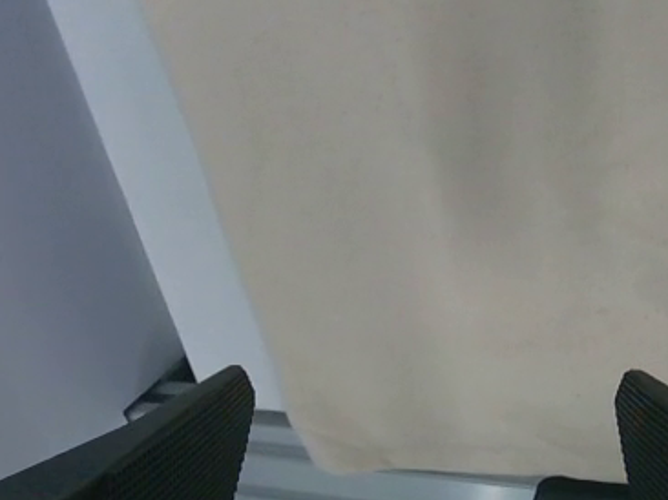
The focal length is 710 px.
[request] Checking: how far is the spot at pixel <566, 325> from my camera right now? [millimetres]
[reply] About 237 millimetres from the camera.
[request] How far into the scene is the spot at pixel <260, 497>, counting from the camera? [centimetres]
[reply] 36.1 centimetres.
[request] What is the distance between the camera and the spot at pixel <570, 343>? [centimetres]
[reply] About 23.9 centimetres from the camera.
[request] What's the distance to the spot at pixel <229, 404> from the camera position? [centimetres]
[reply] It's 13.5 centimetres away.
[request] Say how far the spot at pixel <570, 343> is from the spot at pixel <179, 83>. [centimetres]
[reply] About 16.7 centimetres apart.
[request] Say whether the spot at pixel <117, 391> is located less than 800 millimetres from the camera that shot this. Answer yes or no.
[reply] yes
